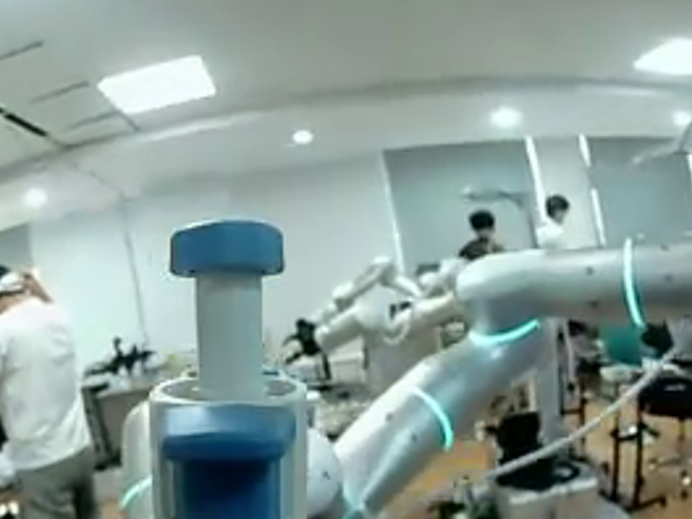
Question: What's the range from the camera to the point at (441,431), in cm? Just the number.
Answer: 61.6

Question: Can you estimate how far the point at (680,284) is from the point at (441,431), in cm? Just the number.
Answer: 33.5

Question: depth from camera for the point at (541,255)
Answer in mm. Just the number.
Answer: 694

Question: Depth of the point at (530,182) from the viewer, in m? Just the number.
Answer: 5.794

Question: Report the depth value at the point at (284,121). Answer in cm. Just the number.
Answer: 413.9

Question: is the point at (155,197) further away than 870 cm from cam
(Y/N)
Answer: N

